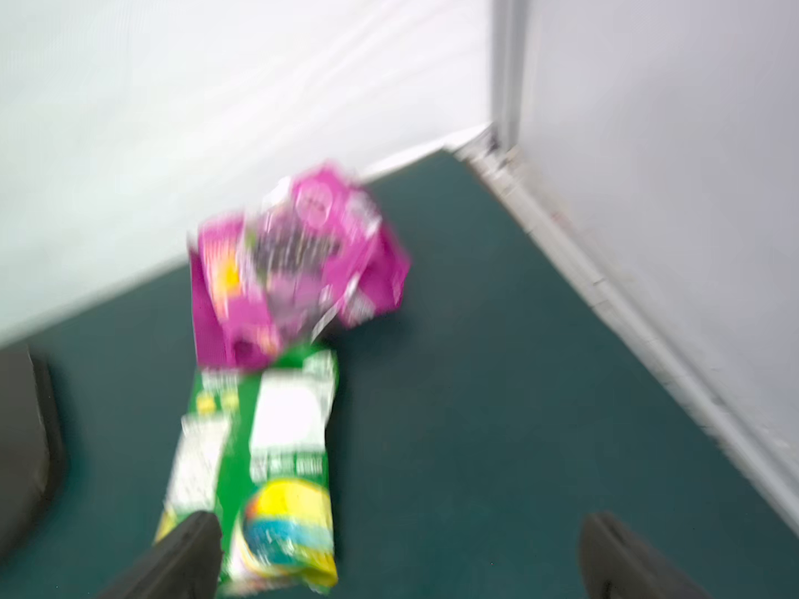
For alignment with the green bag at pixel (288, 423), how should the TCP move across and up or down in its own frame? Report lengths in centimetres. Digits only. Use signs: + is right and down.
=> -7.2, 8.5
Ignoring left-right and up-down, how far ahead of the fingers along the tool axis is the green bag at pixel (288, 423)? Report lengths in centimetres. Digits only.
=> 13.9
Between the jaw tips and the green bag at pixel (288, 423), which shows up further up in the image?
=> the green bag at pixel (288, 423)
